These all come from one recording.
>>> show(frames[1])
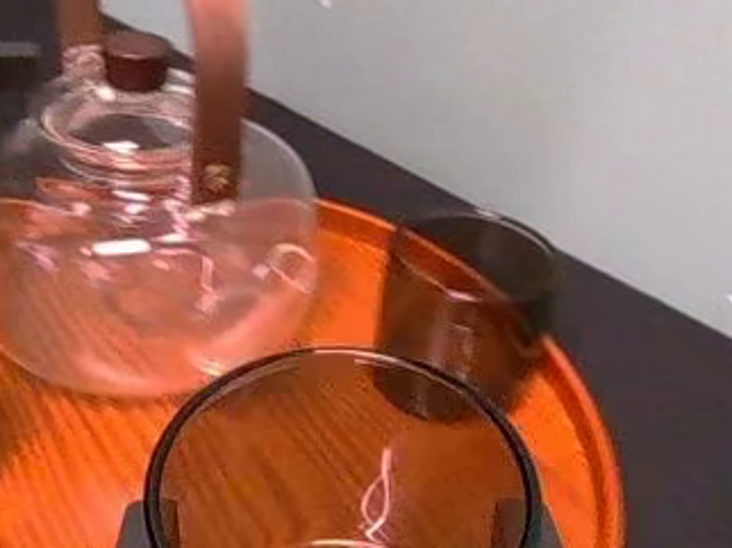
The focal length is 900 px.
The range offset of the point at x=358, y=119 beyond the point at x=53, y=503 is 0.296 m.
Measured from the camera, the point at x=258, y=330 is 0.328 m away.
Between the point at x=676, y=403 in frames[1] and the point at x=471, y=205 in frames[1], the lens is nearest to the point at x=676, y=403 in frames[1].
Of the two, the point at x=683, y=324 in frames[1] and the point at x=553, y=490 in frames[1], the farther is the point at x=683, y=324 in frames[1].
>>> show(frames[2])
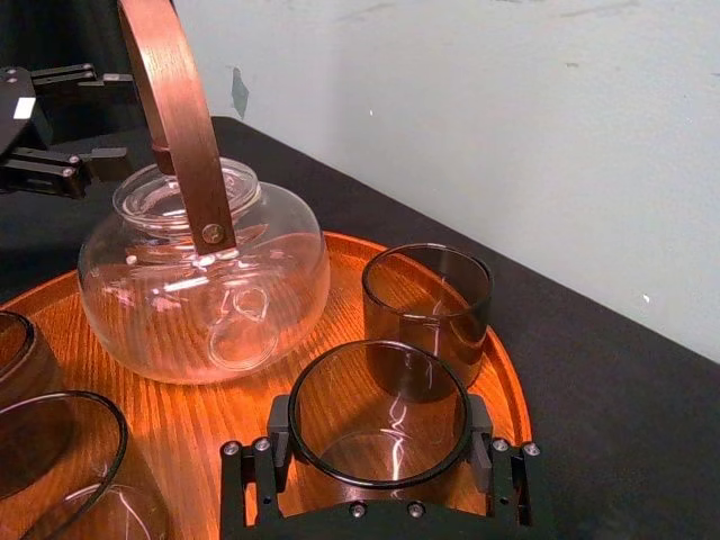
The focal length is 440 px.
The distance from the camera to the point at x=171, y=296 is 0.220 m.
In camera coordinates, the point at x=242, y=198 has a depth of 0.247 m.
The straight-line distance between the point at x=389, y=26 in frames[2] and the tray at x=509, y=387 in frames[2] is 0.332 m.
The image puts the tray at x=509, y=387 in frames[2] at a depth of 0.231 m.
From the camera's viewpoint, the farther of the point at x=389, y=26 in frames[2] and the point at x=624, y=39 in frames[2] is the point at x=389, y=26 in frames[2].
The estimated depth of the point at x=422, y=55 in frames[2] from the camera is 0.377 m.
